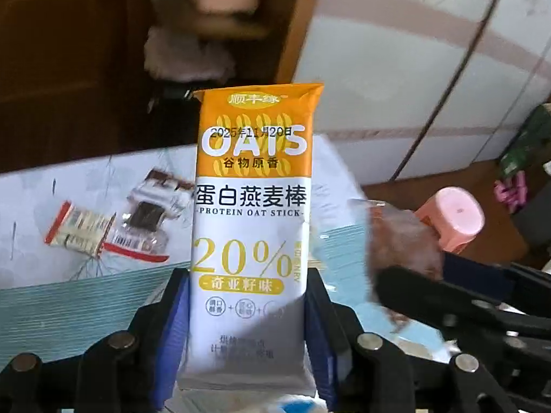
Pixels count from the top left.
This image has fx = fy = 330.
For a two-finger grasp, how wide is the orange-and-white protein oat stick packet?

around 40 mm

